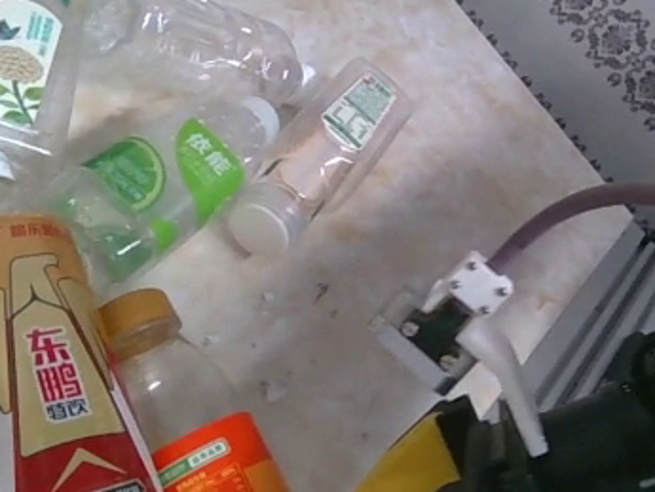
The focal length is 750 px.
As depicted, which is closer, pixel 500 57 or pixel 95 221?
pixel 95 221

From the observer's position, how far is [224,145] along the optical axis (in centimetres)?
40.1

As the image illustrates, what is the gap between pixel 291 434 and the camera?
1.318 feet

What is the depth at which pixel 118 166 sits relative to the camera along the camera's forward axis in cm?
35.8

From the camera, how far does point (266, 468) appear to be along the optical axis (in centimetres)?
31.8

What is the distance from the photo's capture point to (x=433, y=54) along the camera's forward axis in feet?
2.202

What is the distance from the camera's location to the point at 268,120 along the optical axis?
447 millimetres

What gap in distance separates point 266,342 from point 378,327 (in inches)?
6.09

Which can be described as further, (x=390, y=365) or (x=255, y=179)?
(x=390, y=365)

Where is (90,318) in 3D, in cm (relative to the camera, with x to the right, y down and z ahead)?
(-9.6, 2.9, 30.8)

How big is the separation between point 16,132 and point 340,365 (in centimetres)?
21.7

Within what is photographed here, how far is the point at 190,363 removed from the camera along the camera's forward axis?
367 millimetres

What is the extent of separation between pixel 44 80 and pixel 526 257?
0.388 meters

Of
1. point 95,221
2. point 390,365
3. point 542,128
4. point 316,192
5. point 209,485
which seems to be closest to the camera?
point 209,485

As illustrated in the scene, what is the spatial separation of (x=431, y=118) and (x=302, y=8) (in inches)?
5.41

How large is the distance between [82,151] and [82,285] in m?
0.129

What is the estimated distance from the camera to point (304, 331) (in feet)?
1.445

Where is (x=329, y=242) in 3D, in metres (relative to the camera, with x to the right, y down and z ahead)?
(0.002, -0.003, 0.487)

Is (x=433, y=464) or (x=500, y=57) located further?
(x=500, y=57)

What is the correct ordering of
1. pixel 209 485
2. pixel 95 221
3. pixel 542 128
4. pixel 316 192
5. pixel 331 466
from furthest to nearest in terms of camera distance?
pixel 542 128 → pixel 316 192 → pixel 331 466 → pixel 95 221 → pixel 209 485

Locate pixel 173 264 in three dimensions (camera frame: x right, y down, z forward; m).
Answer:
(-0.084, 0.010, 0.415)

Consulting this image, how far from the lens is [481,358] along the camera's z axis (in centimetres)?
27.1

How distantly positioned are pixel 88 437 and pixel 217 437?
0.056 m
